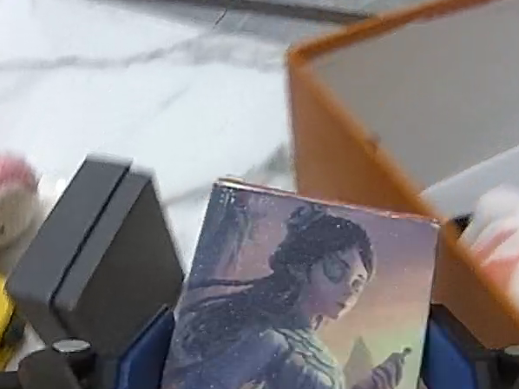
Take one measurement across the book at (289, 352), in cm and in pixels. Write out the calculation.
Real size ≈ 4.9 cm
Opposite edges: (174, 331), (418, 377)
Apparent size = sqrt((418 - 174)^2 + (377 - 331)^2) = 248 px
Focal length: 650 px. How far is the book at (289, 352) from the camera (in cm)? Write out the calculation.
Depth = focal length * real size / apparent size = 650 * 4.9 / 248 = 12.8 cm
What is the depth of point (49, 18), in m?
0.507
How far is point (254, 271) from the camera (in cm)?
13.1
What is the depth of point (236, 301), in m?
0.128
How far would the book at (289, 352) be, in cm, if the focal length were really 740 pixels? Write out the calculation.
Depth = focal length * real size / apparent size = 740 * 4.9 / 248 = 14.6 cm
